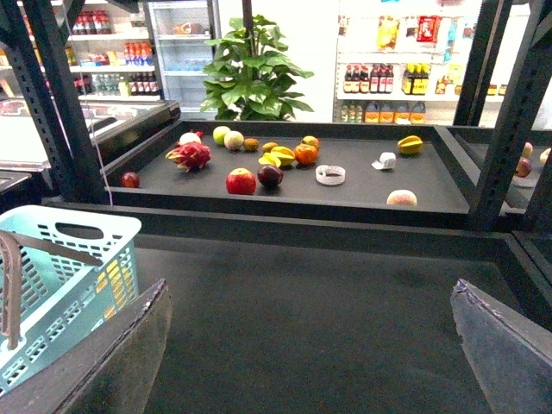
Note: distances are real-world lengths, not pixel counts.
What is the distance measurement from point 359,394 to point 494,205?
50.4 centimetres

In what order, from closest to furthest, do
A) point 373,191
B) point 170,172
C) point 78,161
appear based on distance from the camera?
1. point 78,161
2. point 373,191
3. point 170,172

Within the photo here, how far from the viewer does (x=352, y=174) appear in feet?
3.910

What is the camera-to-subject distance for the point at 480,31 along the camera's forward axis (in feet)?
4.943

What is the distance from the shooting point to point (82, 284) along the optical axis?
483 mm

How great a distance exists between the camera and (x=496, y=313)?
82 mm

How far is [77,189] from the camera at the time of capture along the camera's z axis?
37.47 inches

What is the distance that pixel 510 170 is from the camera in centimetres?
69.6

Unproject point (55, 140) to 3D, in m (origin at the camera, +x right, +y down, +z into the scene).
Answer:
(-0.565, -0.182, 0.869)

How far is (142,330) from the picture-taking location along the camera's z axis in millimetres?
82

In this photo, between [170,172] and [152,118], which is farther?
[152,118]

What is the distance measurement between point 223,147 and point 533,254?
45.14 inches

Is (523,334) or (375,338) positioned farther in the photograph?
(375,338)

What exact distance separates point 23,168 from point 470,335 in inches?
47.87

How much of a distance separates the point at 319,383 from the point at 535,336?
20.78 inches

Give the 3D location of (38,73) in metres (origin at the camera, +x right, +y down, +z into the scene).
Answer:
(-0.560, -0.323, 0.799)

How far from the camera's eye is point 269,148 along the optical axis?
1.350 metres

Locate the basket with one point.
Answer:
[70, 276]
